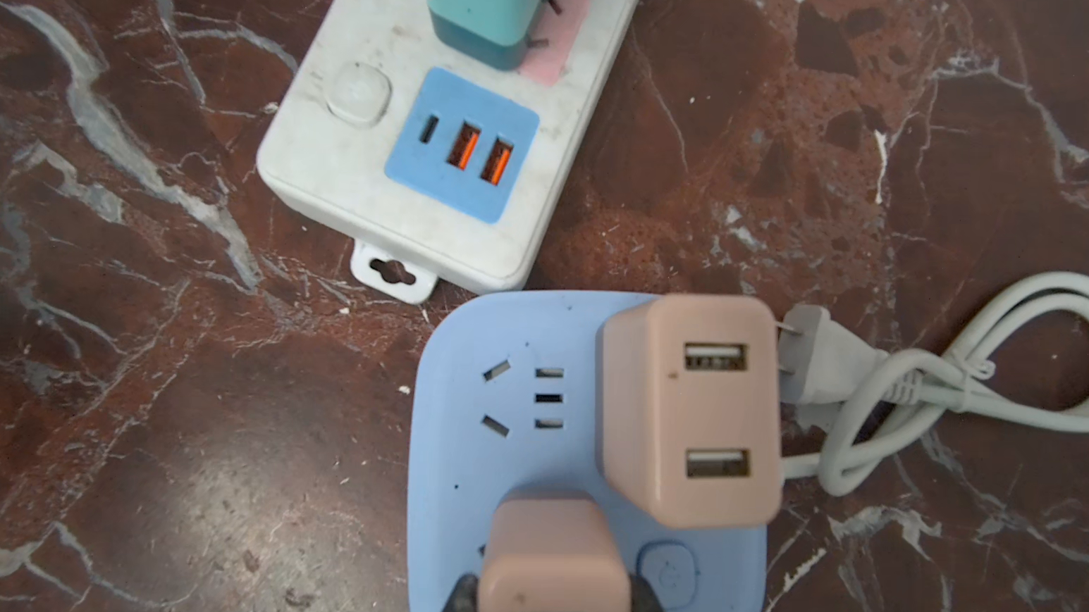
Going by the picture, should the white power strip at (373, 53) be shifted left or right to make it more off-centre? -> left
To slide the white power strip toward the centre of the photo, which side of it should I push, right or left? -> left
